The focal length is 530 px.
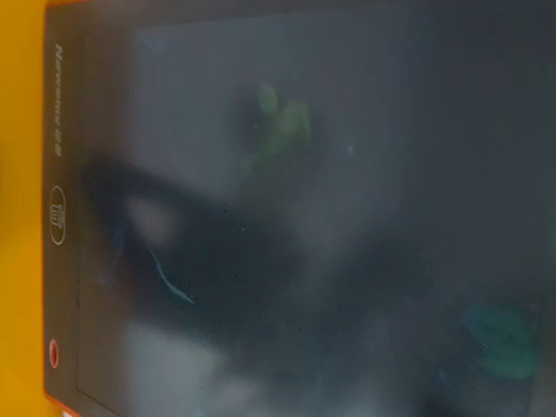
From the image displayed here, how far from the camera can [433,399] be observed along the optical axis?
10.3 centimetres

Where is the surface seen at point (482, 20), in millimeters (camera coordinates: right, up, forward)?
(39, 32, 101)

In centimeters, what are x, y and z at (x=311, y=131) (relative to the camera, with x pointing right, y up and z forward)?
(0.9, 1.6, 13.1)

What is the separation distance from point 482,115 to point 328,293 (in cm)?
5.1

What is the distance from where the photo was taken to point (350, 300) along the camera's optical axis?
0.120m

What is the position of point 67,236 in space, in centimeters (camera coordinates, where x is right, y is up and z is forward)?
(-7.4, -1.2, 21.6)

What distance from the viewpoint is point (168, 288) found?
0.171 m

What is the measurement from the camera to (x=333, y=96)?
0.127 m

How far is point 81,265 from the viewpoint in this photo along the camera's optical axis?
0.685 ft

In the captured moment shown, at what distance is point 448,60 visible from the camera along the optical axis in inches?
4.15

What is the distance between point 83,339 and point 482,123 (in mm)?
165

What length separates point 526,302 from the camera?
0.090 m

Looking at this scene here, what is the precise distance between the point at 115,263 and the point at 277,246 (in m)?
0.077

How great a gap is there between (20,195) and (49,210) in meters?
0.012

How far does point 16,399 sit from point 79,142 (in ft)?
0.338

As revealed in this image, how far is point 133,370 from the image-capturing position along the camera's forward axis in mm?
185

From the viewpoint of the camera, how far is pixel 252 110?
0.146 metres
